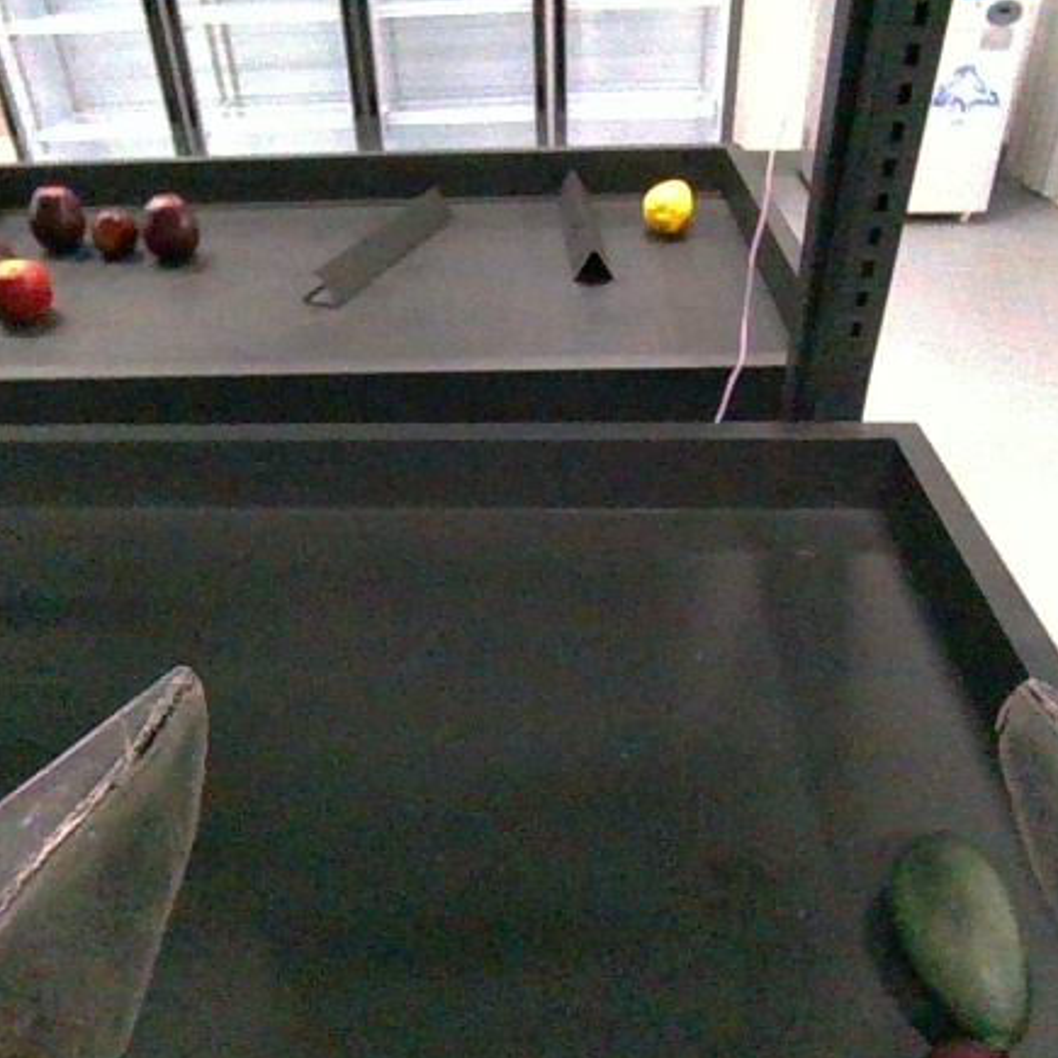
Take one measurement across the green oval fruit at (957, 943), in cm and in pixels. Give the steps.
Actual span ≈ 5.2 cm
Endpoints: (913, 966), (1015, 915)
Apparent span = √((1015 - 913)² + (966 - 915)²) = 114 px
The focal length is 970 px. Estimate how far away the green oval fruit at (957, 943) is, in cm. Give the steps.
Distance = focal length · actual span / apparent span = 970 · 5.2 / 114 = 44.2 cm
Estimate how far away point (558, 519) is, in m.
0.794
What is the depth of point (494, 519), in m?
0.796
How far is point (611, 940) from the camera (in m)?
0.488
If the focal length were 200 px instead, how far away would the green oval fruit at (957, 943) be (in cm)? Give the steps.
Distance = focal length · actual span / apparent span = 200 · 5.2 / 114 = 9.1 cm
